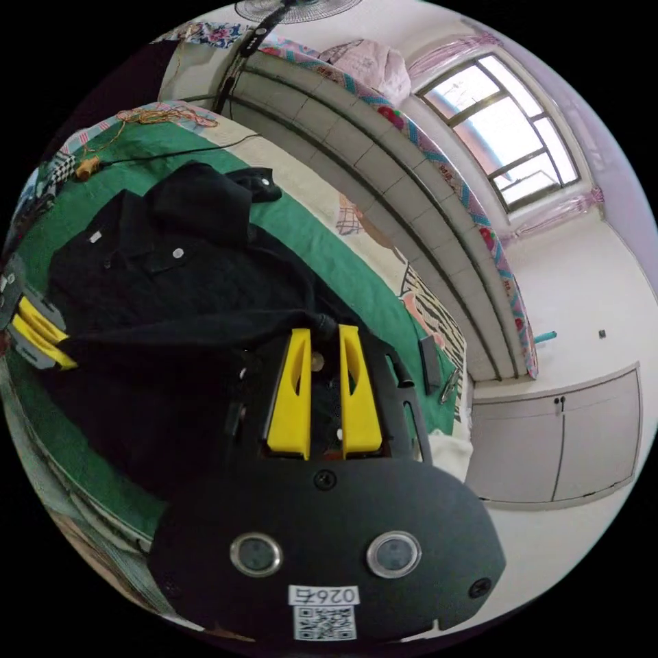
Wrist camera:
[INFO] the surface at <193, 445> depth (from camera): 21.0 cm
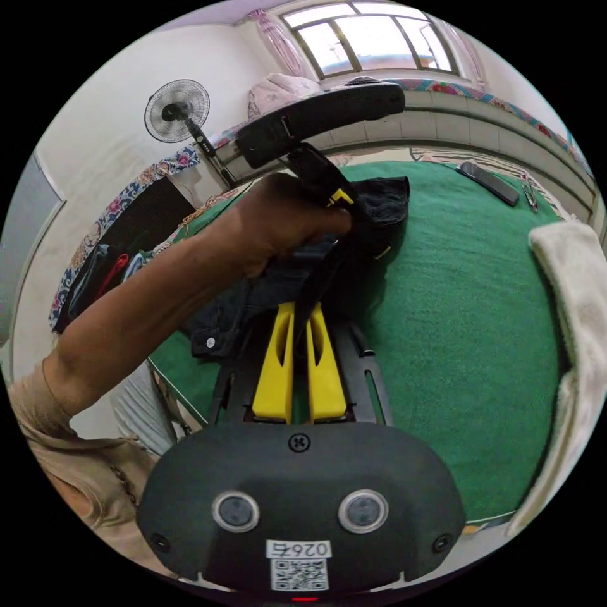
[INFO] the surface at <177, 224> depth (from camera): 110.0 cm
